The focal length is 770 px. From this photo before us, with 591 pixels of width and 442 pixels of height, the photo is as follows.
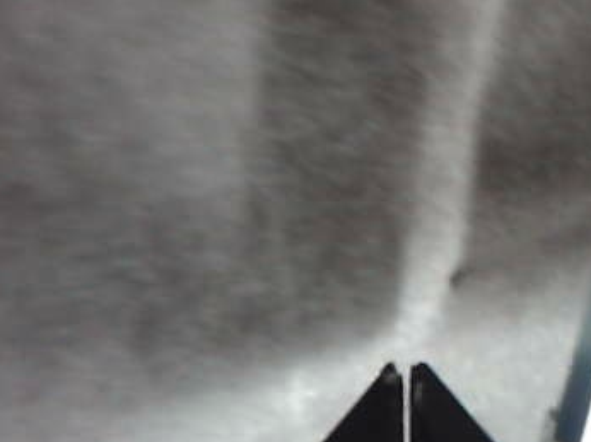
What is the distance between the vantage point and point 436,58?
0.413ft

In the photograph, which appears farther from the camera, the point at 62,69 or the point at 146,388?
the point at 146,388

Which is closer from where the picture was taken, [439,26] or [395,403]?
[395,403]

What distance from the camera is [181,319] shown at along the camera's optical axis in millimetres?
124

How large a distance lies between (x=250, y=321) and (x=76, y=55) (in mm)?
50

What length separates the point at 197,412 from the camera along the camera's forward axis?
0.13 meters

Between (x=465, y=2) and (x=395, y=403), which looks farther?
(x=465, y=2)

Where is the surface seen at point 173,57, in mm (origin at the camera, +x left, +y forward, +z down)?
(16, 109, -22)

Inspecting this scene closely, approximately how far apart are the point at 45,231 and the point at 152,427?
0.125ft

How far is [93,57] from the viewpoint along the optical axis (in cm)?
10.5

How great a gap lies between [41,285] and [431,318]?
0.226 feet

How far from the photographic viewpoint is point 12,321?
0.11 metres

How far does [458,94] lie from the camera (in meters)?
0.13

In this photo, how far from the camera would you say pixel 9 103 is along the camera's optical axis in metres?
0.10

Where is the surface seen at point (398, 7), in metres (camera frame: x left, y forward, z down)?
(-0.016, 0.120, -0.034)

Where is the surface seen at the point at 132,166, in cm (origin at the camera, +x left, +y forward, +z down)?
(2.2, 11.2, -0.8)

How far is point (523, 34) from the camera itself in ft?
0.43

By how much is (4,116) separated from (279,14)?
0.04m

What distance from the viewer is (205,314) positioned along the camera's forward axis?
0.13m

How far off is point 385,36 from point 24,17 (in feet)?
0.17
